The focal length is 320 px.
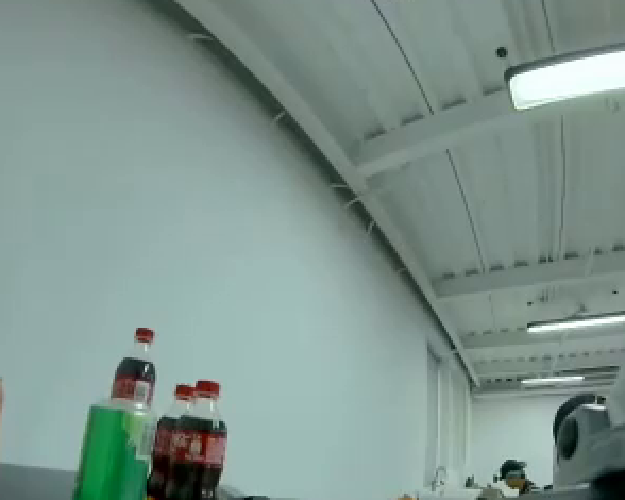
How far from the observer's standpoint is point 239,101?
4.929 ft

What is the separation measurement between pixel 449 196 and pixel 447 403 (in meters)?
3.08

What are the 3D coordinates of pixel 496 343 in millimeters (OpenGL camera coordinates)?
(2527, -1125, -4087)

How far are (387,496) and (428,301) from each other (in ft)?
7.07

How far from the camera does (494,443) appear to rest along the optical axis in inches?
167.89

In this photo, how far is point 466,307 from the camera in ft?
12.03

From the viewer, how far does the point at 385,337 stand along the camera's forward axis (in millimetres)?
2248

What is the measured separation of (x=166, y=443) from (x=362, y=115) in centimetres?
194.5

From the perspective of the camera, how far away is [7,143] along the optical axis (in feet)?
1.91

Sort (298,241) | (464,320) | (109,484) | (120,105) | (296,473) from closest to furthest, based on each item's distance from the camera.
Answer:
(109,484), (120,105), (296,473), (298,241), (464,320)

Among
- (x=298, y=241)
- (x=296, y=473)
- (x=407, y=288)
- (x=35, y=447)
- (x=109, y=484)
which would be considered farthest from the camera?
(x=407, y=288)

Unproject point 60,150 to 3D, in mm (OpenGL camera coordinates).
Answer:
(-645, 311, -707)

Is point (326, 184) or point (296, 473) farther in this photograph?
point (326, 184)

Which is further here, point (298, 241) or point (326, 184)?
point (326, 184)

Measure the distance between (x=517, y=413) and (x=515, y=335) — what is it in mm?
1466

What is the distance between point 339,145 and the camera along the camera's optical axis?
183.2cm

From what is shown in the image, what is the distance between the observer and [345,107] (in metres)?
1.86

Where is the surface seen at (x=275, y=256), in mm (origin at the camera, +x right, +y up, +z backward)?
(-157, -25, -1381)

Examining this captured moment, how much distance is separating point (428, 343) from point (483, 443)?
8.500 ft

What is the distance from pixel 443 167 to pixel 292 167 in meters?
1.04

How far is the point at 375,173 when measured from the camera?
2103 millimetres

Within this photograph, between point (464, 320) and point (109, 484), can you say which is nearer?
point (109, 484)

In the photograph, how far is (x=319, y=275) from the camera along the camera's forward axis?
1.67 metres
